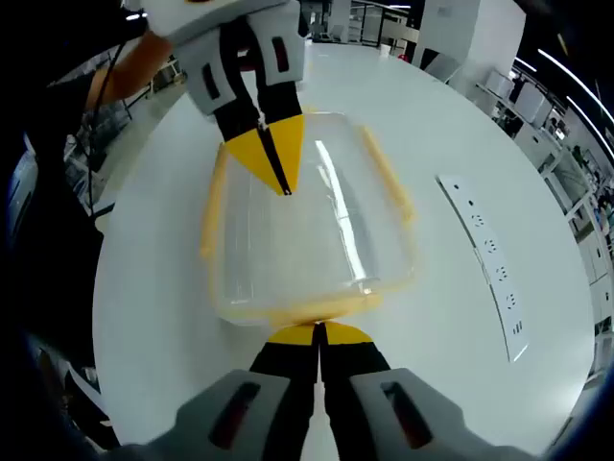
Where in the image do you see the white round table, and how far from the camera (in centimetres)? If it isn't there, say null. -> (460, 115), 44cm
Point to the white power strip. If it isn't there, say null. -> (484, 259)
